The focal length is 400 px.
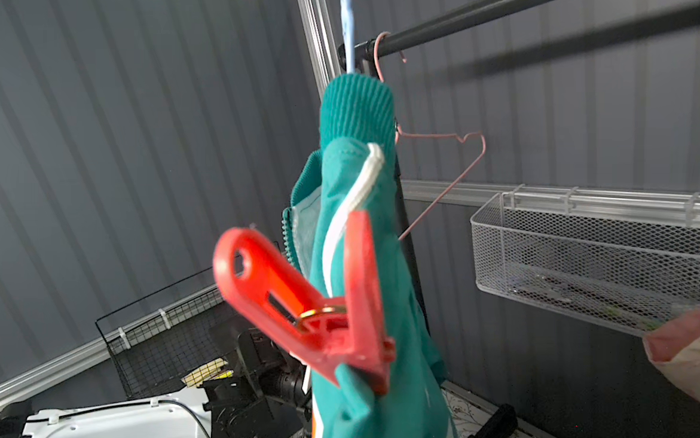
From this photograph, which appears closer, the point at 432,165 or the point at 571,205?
the point at 571,205

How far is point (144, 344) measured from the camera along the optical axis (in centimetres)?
74.3

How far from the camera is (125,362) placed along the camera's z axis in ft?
2.38

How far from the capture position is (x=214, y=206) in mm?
817

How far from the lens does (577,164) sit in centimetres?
56.8

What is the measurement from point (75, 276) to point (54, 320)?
0.07 m

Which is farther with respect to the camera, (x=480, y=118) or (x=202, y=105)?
(x=202, y=105)

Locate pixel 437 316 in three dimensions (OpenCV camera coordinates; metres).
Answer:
(0.209, 0.218, 0.931)

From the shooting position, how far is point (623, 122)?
1.667ft

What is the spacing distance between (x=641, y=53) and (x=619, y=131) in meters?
0.09

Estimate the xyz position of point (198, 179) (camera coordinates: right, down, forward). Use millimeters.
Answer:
(-288, -66, 797)

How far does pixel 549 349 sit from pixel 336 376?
75.8 cm

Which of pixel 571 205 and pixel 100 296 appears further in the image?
pixel 100 296

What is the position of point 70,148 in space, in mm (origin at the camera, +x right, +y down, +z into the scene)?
(-446, -100, 677)

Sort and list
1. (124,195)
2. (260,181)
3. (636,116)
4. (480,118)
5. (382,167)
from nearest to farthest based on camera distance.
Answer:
(382,167) < (636,116) < (480,118) < (124,195) < (260,181)

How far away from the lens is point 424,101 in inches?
29.96

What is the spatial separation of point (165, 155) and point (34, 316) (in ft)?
1.06

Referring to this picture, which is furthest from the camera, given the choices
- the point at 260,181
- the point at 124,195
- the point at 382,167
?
the point at 260,181

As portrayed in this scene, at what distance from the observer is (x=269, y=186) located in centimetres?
88.1

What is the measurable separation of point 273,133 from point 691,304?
0.75 metres

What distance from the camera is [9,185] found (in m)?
0.64

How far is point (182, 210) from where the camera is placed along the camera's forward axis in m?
0.78

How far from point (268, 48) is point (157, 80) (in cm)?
22.5
